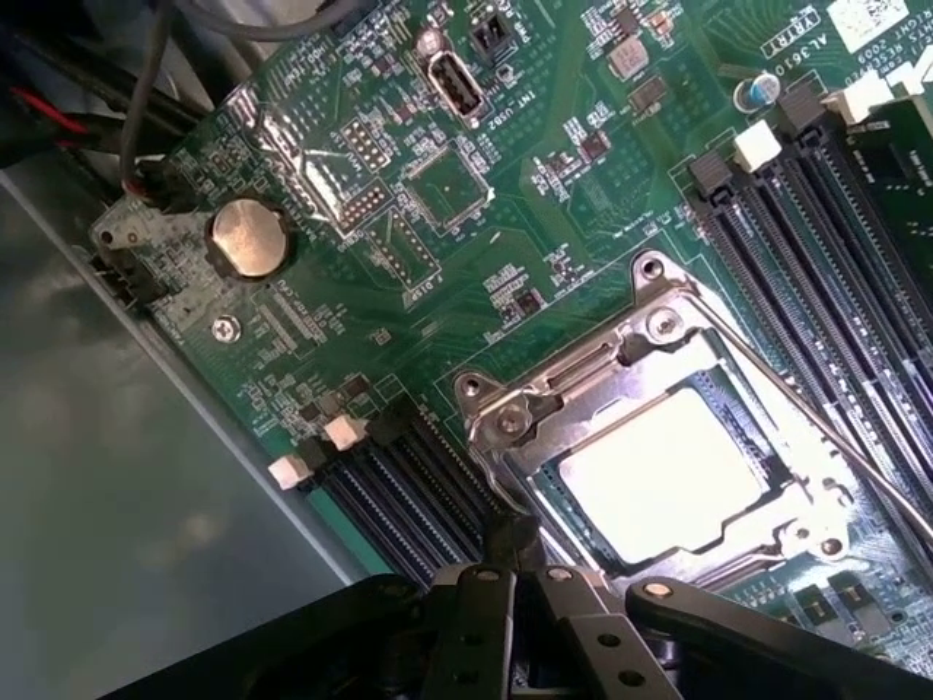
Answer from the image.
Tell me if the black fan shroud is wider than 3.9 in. No black fan shroud visible.
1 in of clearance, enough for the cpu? No.
